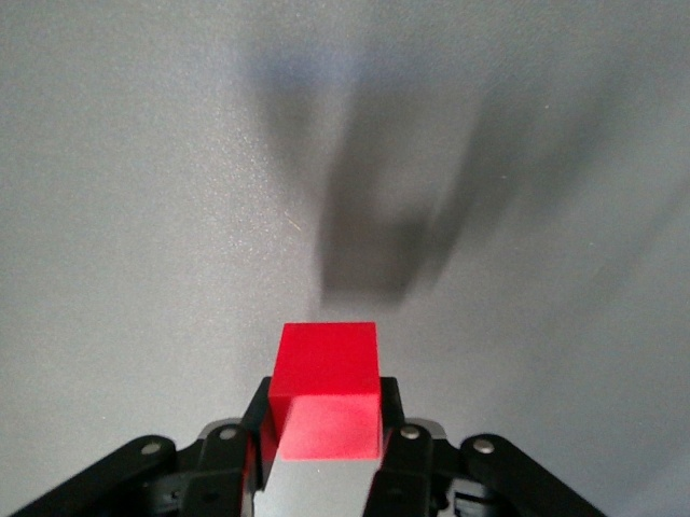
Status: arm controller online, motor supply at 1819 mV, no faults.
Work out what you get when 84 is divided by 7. 84 divided by 7 is 12.
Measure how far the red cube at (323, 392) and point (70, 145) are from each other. 12.7 cm
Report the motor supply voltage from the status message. The motor supply is at 1819 mV.
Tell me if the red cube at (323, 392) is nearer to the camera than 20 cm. Yes
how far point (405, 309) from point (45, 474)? 25.4 cm
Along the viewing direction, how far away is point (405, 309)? 19.0 cm
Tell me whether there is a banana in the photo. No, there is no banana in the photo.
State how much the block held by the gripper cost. Can't tell from the photo.
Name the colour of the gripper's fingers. Mostly black.
